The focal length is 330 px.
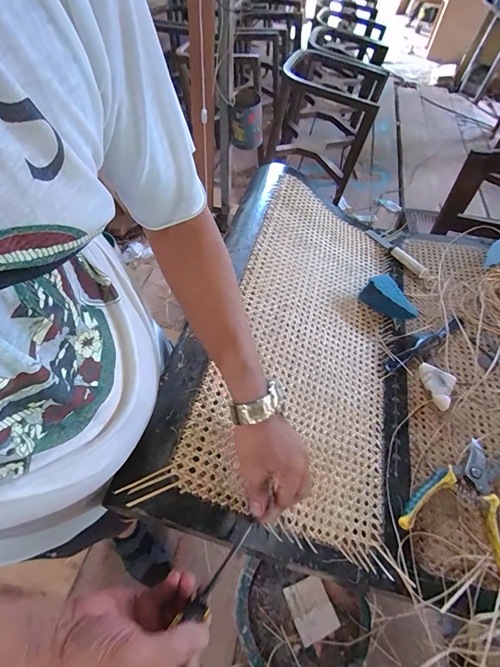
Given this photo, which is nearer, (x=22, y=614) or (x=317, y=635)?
(x=22, y=614)

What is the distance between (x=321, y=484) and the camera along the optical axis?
46.1 cm

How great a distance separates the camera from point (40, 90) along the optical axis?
0.504 ft

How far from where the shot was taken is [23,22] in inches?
5.58

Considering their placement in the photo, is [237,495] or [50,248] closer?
[50,248]

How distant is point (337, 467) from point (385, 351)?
247 mm

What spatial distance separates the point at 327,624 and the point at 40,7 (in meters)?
1.008

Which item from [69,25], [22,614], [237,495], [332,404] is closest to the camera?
[69,25]

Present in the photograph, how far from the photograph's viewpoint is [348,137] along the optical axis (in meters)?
2.403

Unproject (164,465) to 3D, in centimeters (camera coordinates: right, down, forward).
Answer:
(-9.9, 15.3, 38.1)

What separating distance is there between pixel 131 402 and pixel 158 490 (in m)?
0.128

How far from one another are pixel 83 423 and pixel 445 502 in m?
0.496

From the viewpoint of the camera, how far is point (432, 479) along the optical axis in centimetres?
47.8

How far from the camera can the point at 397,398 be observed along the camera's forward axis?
1.871 ft

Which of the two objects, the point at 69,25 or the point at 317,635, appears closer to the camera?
the point at 69,25

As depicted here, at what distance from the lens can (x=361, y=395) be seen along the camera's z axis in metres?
0.554

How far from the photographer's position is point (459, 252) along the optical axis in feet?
2.543

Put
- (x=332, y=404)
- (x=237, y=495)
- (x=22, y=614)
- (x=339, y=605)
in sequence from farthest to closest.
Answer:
(x=339, y=605)
(x=332, y=404)
(x=237, y=495)
(x=22, y=614)

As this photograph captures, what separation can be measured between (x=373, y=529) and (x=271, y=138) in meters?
2.695

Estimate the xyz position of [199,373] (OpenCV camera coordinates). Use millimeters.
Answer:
(-70, 55, 451)

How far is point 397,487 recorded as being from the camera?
1.584 ft

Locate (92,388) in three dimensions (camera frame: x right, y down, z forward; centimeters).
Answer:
(-12.5, 4.4, 26.0)

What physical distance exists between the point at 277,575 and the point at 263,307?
0.655 meters
